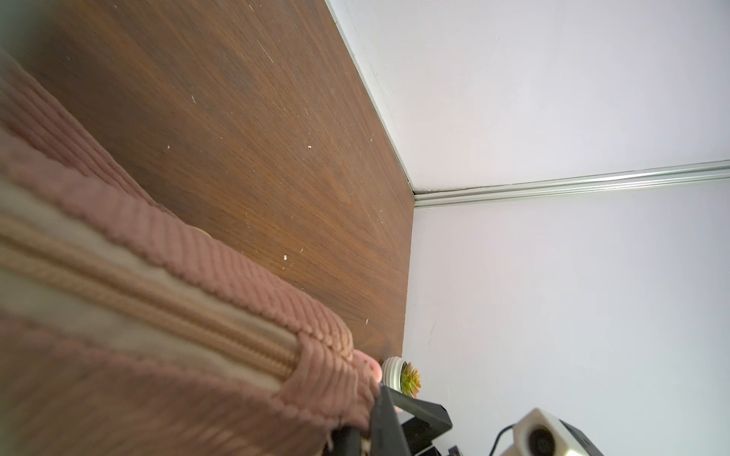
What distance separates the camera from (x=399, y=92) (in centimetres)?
48.9

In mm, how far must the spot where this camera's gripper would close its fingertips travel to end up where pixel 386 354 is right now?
495

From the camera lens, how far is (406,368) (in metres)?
0.511

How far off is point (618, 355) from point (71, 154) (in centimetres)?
79.4

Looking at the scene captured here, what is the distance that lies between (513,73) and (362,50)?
252 millimetres

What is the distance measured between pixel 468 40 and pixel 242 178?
1.283 ft

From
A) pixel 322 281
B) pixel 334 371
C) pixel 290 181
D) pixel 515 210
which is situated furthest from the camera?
pixel 515 210

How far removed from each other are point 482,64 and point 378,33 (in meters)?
0.175

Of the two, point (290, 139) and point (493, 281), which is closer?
point (290, 139)

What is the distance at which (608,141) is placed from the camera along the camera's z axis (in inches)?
20.08

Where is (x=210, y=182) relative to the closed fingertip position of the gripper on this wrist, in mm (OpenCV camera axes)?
(-121, -95, 104)

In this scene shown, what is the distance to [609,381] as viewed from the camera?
49.6cm

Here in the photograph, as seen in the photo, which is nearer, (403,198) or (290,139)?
(290,139)

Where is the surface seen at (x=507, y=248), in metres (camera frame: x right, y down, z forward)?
(0.370, 0.012, 0.665)

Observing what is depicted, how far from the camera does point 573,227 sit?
61.5 cm

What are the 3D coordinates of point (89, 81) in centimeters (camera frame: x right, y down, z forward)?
(-14.9, -8.3, 13.8)

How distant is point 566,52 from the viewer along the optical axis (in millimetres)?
378

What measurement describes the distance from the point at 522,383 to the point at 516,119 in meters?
0.513

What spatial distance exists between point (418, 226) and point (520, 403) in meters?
0.474

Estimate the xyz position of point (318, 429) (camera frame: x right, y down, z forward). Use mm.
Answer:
(-12, 47, 69)

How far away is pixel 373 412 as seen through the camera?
0.081 m

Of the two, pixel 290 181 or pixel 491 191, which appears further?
pixel 491 191

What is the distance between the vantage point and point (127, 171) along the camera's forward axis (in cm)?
15.2

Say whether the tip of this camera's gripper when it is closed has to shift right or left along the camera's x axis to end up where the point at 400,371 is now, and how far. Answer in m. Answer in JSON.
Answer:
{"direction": "right", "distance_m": 0.071}

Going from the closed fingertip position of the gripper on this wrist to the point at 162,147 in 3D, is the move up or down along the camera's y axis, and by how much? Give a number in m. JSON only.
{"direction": "up", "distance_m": 0.111}

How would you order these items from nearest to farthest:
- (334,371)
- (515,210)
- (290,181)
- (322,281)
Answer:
(334,371), (290,181), (322,281), (515,210)

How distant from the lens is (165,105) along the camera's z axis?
17.1 cm
